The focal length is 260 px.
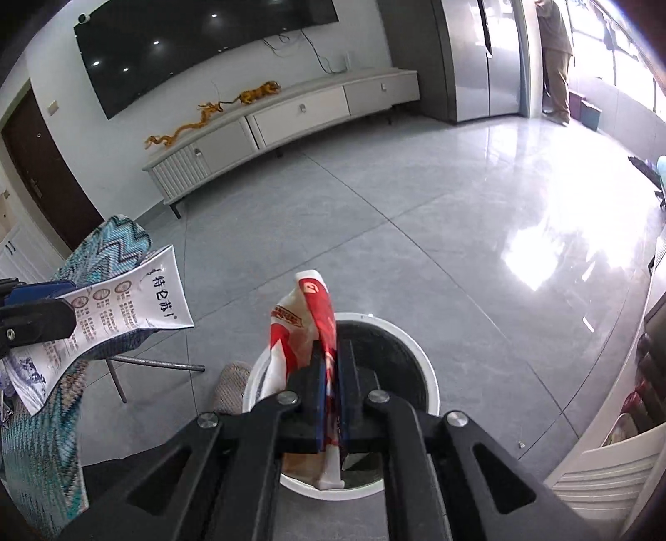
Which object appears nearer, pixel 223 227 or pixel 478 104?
pixel 223 227

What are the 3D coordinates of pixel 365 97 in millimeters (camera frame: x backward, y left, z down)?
(-1282, -222, -1137)

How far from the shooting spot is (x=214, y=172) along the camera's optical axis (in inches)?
49.29

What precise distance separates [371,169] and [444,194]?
0.387 m

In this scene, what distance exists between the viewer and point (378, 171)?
107.9 cm

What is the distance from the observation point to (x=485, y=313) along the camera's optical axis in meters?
0.556

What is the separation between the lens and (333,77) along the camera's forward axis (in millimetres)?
1271

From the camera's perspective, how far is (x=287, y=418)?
0.236 ft

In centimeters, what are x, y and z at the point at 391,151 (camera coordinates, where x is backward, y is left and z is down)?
(-119.6, -32.5, -67.5)

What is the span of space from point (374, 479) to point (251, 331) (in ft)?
1.817

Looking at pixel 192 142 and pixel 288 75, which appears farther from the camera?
pixel 288 75

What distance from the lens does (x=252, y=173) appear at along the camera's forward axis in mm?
1402

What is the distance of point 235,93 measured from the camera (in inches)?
46.52

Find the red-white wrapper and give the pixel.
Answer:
(312, 333)

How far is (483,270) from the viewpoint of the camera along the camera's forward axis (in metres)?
0.634

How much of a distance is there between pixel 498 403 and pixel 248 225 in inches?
42.27

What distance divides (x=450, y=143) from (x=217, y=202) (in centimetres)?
134.9

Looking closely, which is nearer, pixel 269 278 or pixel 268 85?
pixel 269 278
